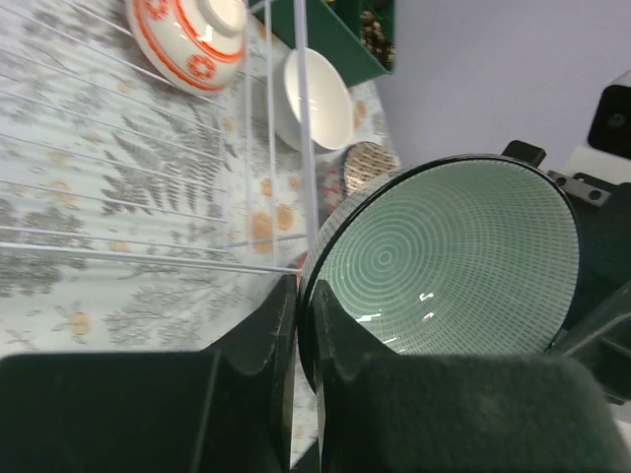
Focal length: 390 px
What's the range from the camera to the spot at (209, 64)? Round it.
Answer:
34 centimeters.
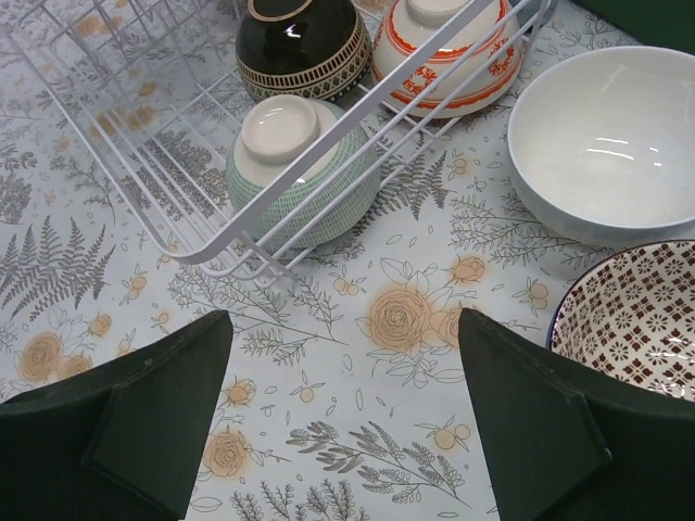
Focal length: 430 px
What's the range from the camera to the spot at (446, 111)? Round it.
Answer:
30 centimeters.
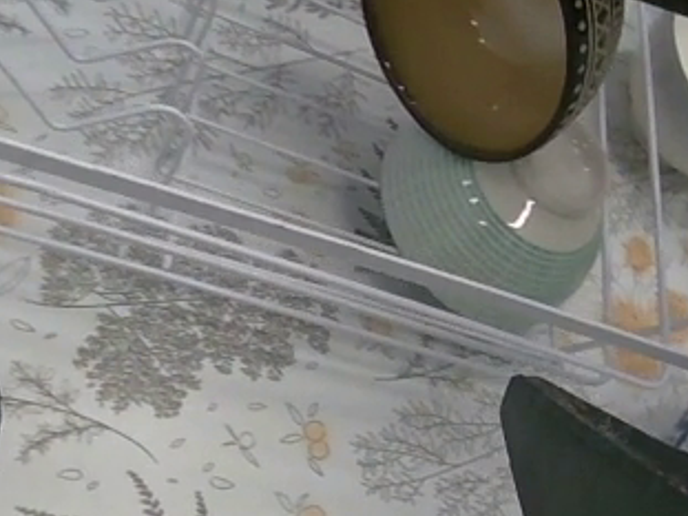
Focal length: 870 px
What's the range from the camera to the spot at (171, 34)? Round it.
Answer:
40 centimeters.
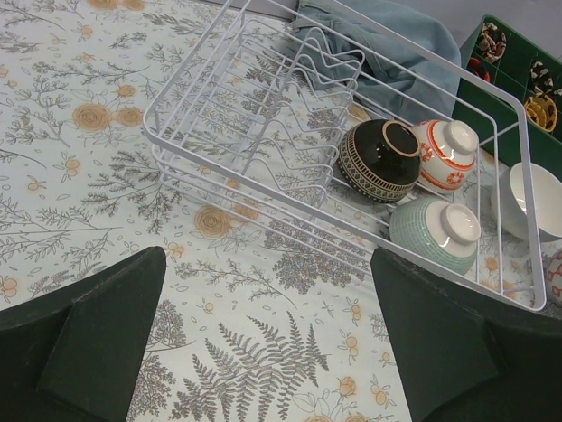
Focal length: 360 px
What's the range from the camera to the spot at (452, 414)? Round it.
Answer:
9 centimeters.
